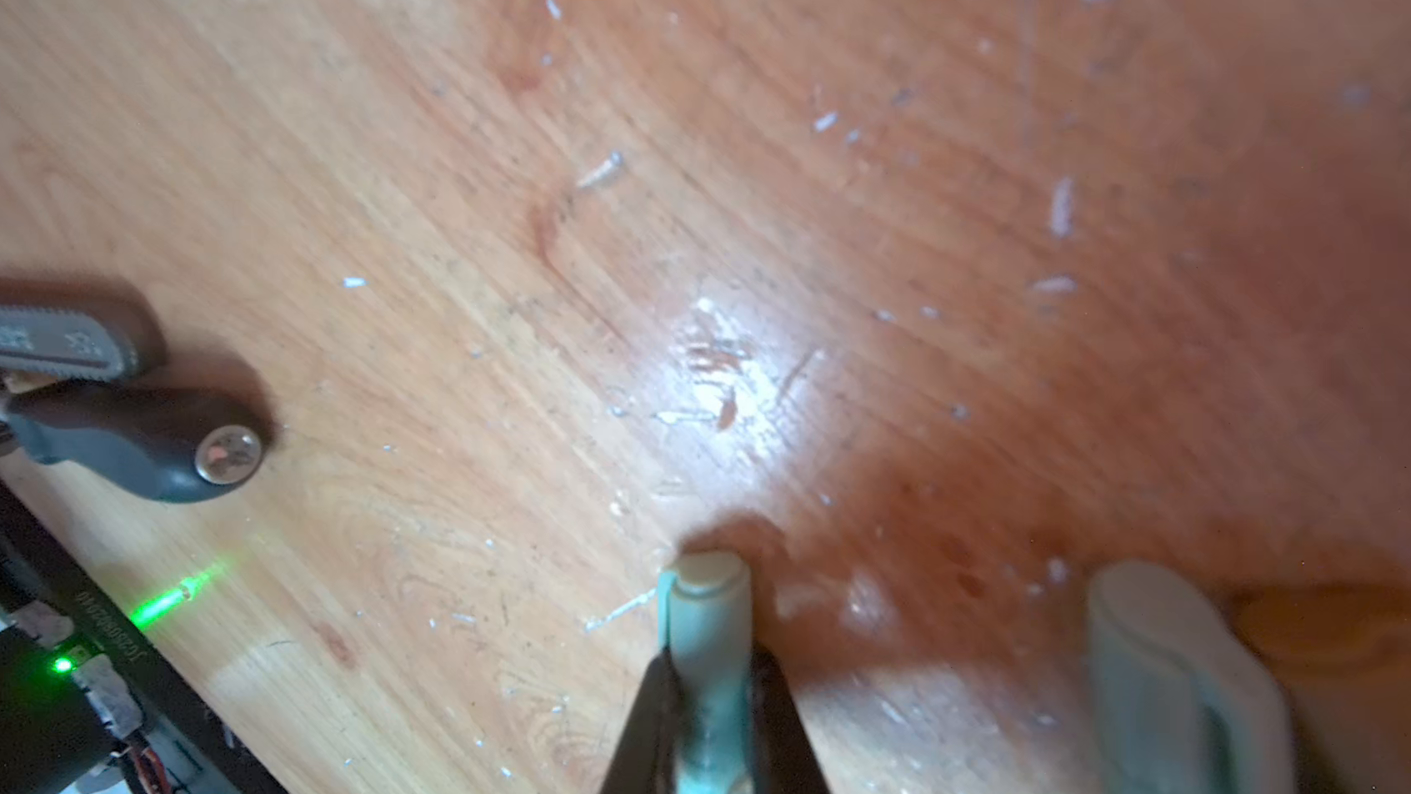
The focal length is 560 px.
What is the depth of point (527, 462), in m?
0.10
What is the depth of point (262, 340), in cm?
12.0
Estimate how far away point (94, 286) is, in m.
0.14
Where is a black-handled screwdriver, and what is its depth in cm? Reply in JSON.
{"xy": [177, 444], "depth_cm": 11.8}
